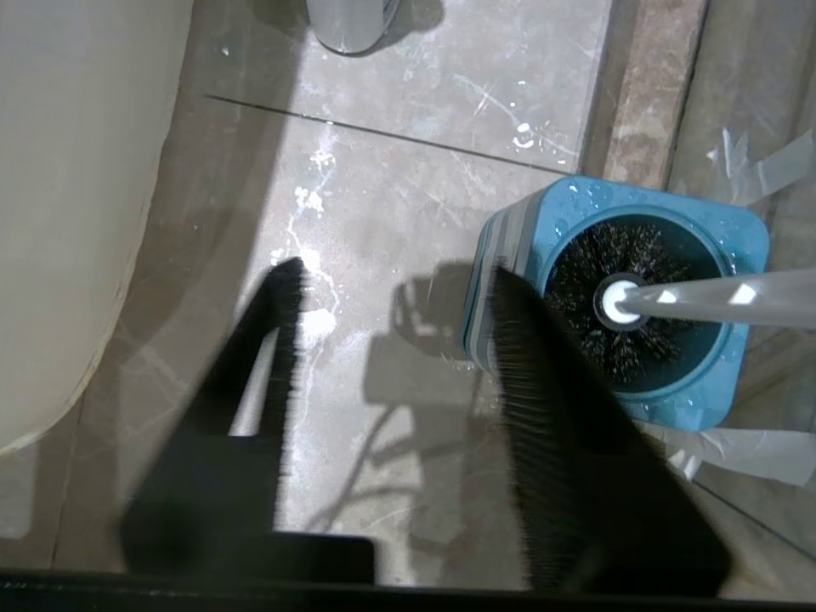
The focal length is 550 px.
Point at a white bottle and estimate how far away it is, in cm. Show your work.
Location: (351, 26)
Opposite edges: (312, 26), (387, 26)
Size in pixels = 387 - 312 = 75 px
Actual size ~ 5.2 cm
Depth = focal length * actual size / size in pixels = 550 * 5.2 / 75 = 38.1 cm
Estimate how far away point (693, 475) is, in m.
0.266
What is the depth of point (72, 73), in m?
0.280
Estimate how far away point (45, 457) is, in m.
0.435
